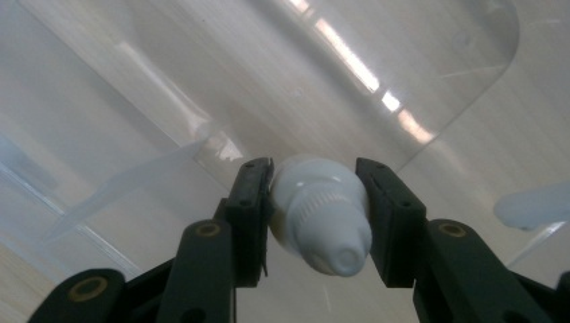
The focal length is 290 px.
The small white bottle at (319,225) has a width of 2.7 centimetres.
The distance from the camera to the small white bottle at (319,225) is 7.1 centimetres.
